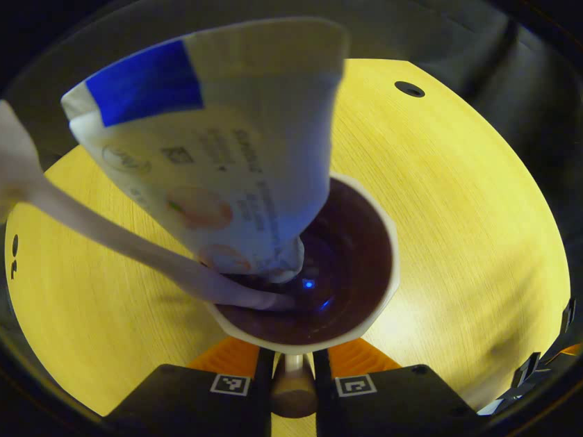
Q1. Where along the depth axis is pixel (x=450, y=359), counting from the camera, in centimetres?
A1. approximately 12.5 centimetres

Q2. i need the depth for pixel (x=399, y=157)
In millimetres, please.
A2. approximately 207 millimetres

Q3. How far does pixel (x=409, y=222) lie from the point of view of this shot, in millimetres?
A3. approximately 180 millimetres

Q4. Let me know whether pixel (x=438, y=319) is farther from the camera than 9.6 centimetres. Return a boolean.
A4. true

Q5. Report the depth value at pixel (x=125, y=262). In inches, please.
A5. approximately 6.4 inches

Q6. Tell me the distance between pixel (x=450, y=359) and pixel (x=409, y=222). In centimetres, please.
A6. approximately 16.0 centimetres

